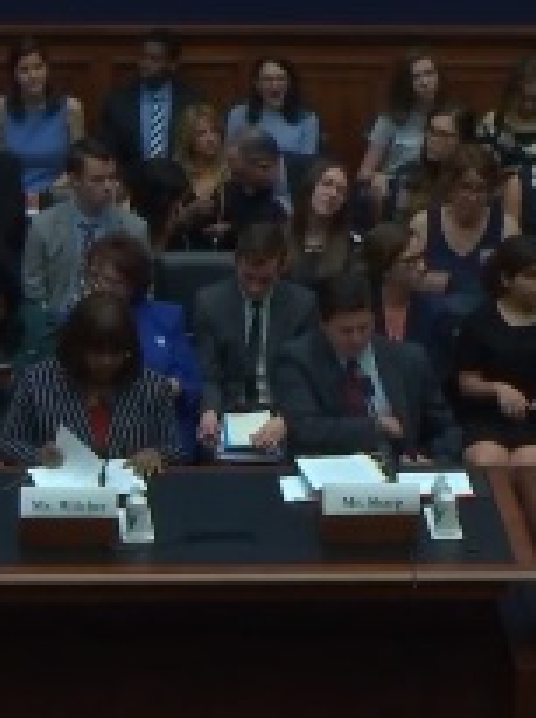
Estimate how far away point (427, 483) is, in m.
5.453
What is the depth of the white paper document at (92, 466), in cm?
528.5
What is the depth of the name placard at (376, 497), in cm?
508.2
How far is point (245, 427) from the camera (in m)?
6.086
